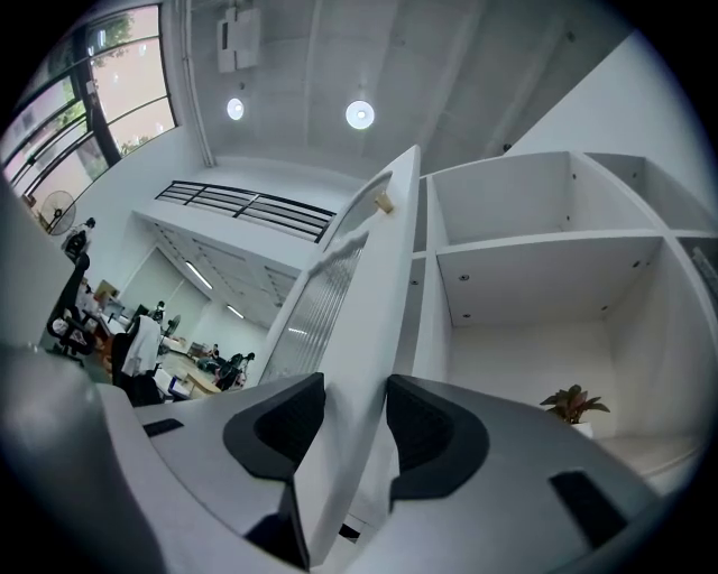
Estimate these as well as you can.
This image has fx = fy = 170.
Find the depth of the point at x=218, y=382. Report lengths in m. Return JSON.
Answer: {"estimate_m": 3.65}
Looking from the camera, how much further away is the point at x=393, y=274 than the point at x=386, y=362, in m? Return JSON.
Answer: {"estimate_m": 0.02}
Quick one: depth of the point at x=368, y=343, in m? Return JSON.
Answer: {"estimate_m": 0.12}
